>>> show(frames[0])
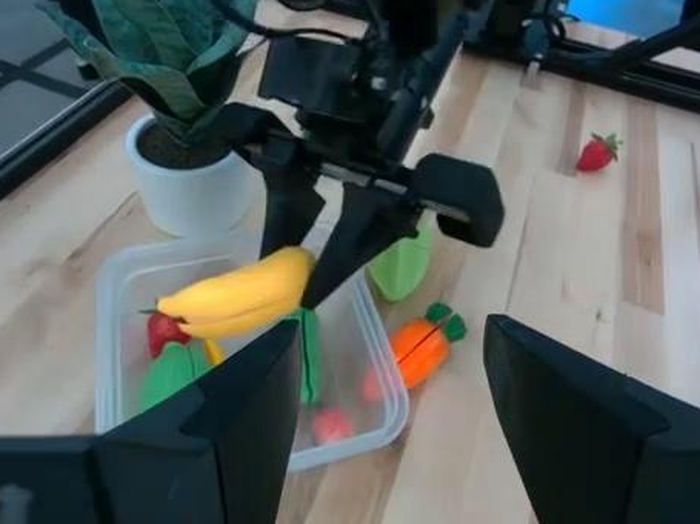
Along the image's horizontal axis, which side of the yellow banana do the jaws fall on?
right
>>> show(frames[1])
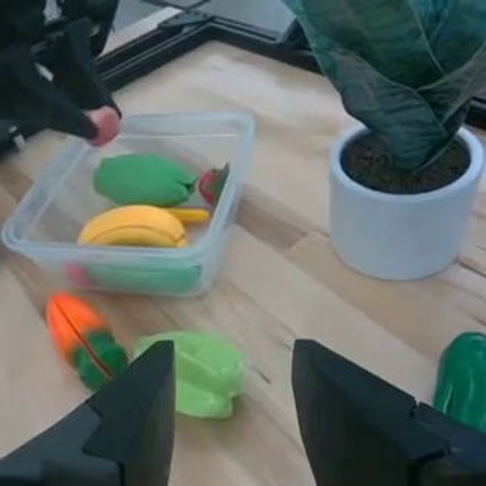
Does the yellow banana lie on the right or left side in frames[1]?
left
